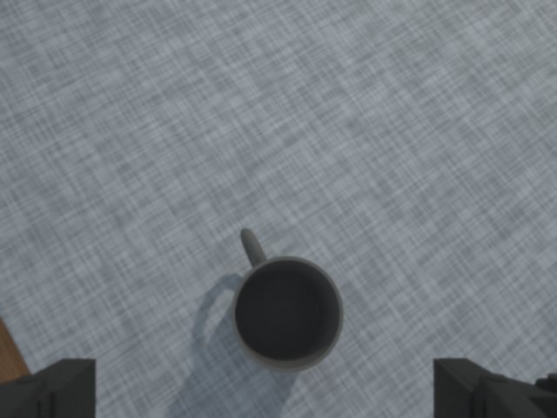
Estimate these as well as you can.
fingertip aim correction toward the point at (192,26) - left 3.5 in, up 10.5 in
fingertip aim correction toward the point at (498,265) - right 9.4 in, up 0.0 in
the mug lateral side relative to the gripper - right
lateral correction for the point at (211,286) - left 2.3 in
